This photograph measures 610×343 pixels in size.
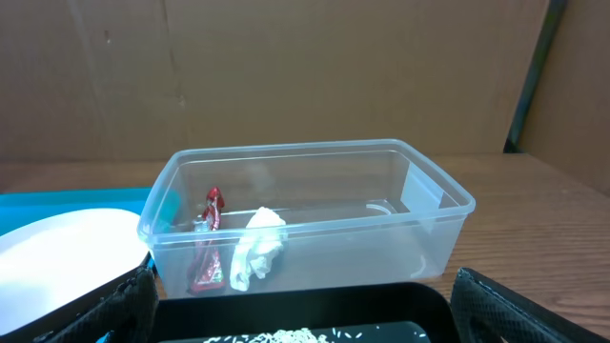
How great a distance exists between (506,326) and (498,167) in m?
0.645

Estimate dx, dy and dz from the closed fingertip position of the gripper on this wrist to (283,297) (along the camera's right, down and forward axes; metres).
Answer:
(-0.016, 0.076, 0.174)

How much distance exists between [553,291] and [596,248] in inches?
5.06

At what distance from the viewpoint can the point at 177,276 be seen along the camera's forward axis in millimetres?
285

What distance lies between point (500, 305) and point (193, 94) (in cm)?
58.6

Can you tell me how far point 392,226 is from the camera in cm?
28.9

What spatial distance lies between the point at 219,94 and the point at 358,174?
304mm

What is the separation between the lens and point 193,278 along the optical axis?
0.948 ft

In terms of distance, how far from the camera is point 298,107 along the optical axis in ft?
1.977

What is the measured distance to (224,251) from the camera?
0.899ft

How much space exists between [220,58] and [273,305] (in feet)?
1.443

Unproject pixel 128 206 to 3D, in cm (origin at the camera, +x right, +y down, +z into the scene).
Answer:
(-26.1, 5.4, 46.1)

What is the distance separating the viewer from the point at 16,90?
0.542 metres

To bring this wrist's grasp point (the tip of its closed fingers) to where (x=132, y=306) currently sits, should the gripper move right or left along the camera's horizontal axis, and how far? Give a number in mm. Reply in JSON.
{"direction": "left", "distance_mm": 45}

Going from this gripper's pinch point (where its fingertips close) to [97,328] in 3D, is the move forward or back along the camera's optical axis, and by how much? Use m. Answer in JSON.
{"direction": "back", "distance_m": 0.025}

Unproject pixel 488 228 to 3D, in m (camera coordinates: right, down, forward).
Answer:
(0.263, 0.082, 0.433)

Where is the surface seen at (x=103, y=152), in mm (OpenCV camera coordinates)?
(-394, -34, 608)

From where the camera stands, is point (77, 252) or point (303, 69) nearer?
point (77, 252)

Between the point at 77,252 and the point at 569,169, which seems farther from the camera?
the point at 569,169

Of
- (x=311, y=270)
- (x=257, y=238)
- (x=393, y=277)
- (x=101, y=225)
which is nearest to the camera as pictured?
(x=257, y=238)

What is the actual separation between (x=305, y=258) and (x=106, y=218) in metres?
0.288

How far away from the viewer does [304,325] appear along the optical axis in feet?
0.918

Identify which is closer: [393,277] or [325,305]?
[325,305]

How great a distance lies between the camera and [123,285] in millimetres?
79

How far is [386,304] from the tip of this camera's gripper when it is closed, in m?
0.221

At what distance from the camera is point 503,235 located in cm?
41.8

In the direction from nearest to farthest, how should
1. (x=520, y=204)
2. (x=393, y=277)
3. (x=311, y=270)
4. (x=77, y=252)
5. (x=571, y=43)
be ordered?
(x=311, y=270)
(x=393, y=277)
(x=77, y=252)
(x=520, y=204)
(x=571, y=43)
